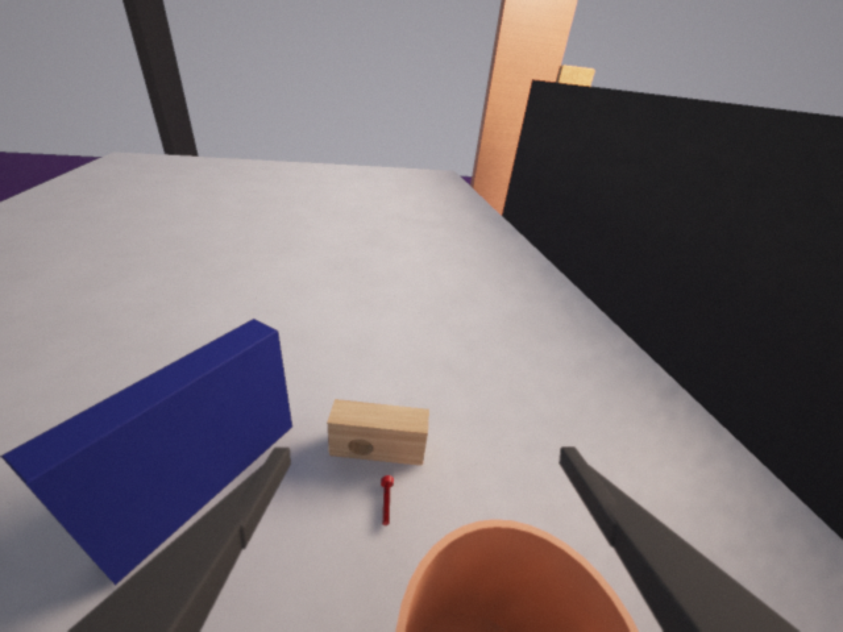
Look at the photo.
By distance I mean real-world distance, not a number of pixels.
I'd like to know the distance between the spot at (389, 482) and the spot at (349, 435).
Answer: 4.3 centimeters
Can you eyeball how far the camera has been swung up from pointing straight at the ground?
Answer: 56 degrees
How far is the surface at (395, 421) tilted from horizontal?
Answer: 0 degrees
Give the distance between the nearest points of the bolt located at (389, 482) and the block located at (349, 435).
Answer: 1.6 centimeters
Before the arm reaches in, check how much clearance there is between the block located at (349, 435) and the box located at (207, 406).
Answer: 3.5 centimeters
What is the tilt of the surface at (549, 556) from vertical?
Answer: 0 degrees
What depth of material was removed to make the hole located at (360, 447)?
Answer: 0.9 centimeters
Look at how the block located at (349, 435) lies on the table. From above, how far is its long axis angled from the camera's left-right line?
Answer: 3 degrees
